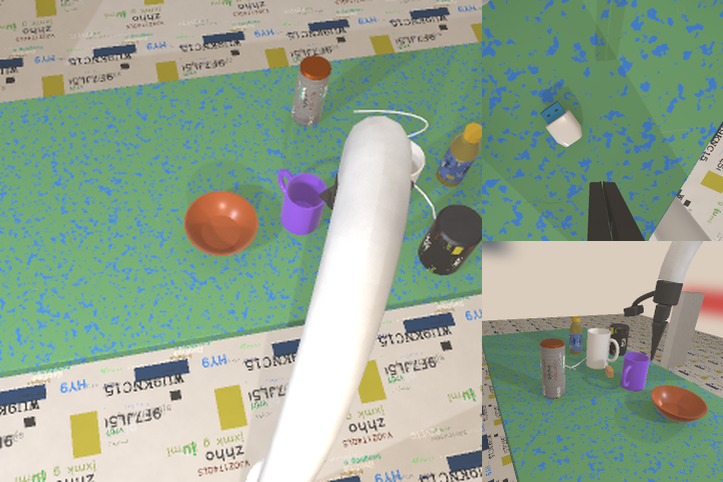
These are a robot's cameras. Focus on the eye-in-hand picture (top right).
- the plug near (562, 124) vertical displacement from end effector boresight, wrist camera: up 2.6 cm
- fingertip approach offset of the plug near (562, 124): 3.0 cm
- the plug near (562, 124) left-right relation to gripper: left
